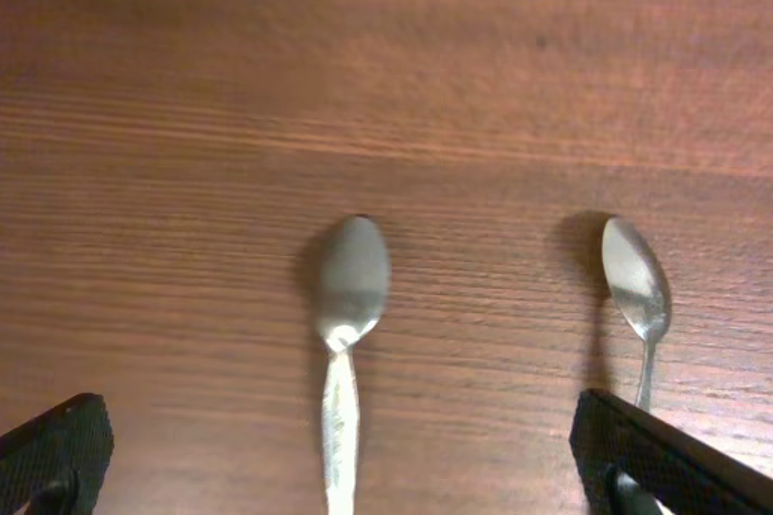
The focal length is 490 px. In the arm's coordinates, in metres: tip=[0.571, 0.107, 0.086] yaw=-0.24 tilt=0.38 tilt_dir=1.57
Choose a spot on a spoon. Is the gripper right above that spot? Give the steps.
Spoon: at (354, 271)
Spot straight below the gripper: (363, 320)
Gap right in the image ≈ -0.004 m
Gap up in the image ≈ 0.017 m
Image right, in the arm's axes = (cos(yaw), sin(yaw)) = (cos(-0.24), sin(-0.24)) = (0.971, -0.238)
Image up, in the arm's axes = (-sin(yaw), cos(yaw)) = (0.238, 0.971)
Move = gap right × image right + gap up × image up = -0.004 × (0.971, -0.238) + 0.017 × (0.238, 0.971) = (0.000, 0.017) m
Goal = tip + move = (0.571, 0.107) + (0.000, 0.017) = (0.571, 0.124) m
Distance to move = √(0.000² + 0.017²) = 0.017 m
Lined up (within 0.02 m)? 0.017 < 0.02, so yes
